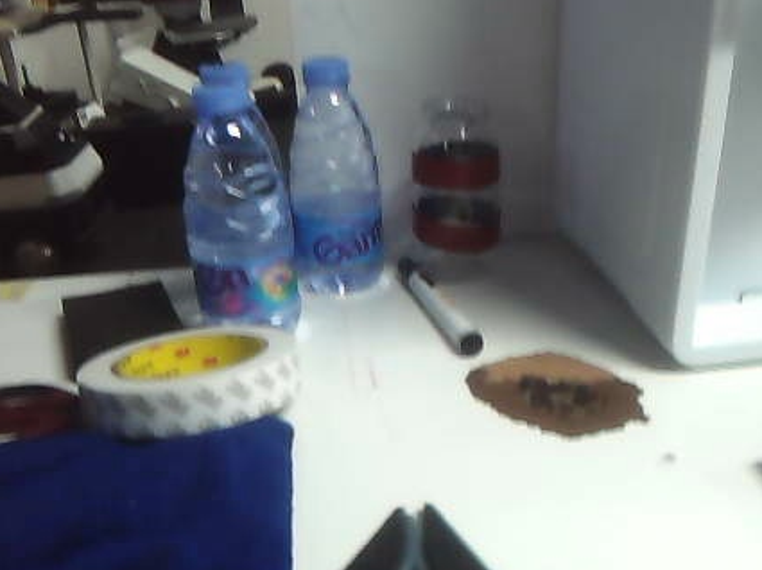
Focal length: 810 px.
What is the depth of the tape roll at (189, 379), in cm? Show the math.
Actual size ≈ 10.8 cm
Edges: (82, 403), (299, 360)
Size in pixels = √((299 - 82)² + (403 - 360)²) = 221 px
Depth = focal length × actual size / size in pixels = 810 × 10.8 / 221 = 39.6 cm
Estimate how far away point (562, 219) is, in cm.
65.1
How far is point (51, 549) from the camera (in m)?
0.339
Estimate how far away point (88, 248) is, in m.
2.873
